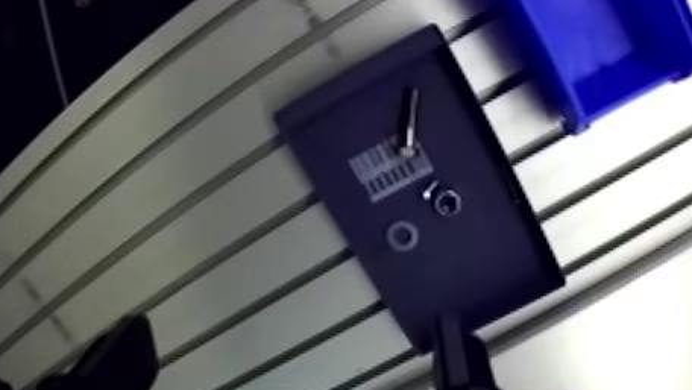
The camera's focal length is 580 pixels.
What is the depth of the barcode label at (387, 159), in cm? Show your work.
Actual size ≈ 3.6 cm
Edge pixels: (379, 144), (403, 188)
Size in pixels = √((403 − 379)² + (188 − 144)²) = 50 px
Depth = focal length × actual size ÷ size in pixels = 580 × 3.6 ÷ 50 = 41.8 cm
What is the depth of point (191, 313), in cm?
46.5
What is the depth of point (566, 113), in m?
0.364
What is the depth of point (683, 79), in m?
0.354
